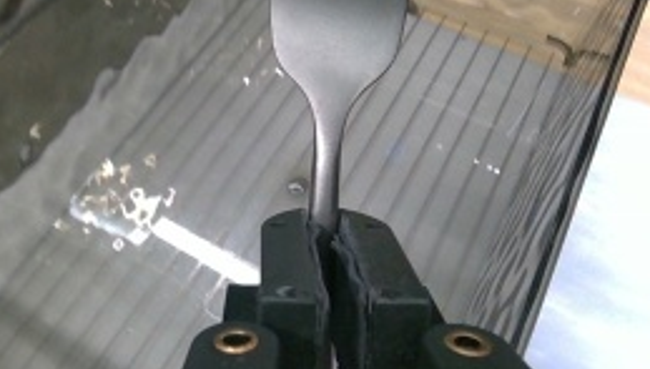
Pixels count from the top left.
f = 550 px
In the depth comparison of the metal fork @ 342,16 and pixel 121,229, the closer one is the metal fork @ 342,16.
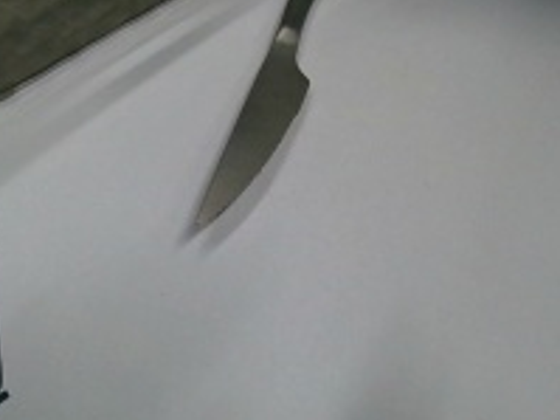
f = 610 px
In the depth comparison of the knife @ 263,116 and pixel 167,404, the closer one is pixel 167,404.
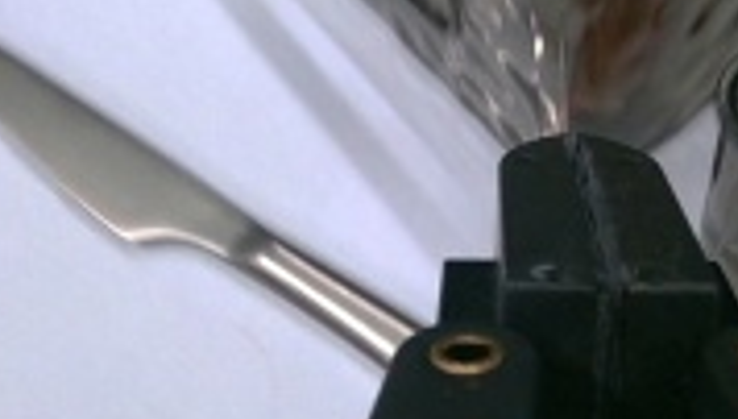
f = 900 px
In the depth comparison of pixel 603,18 and the knife @ 130,188, the closer one is pixel 603,18.
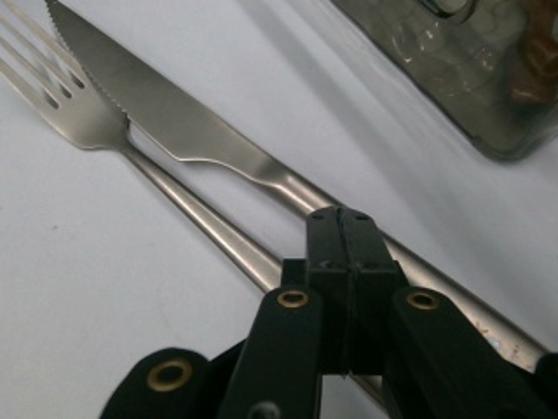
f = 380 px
In the depth comparison of pixel 91,384 and the knife @ 182,131, the closer one is pixel 91,384.
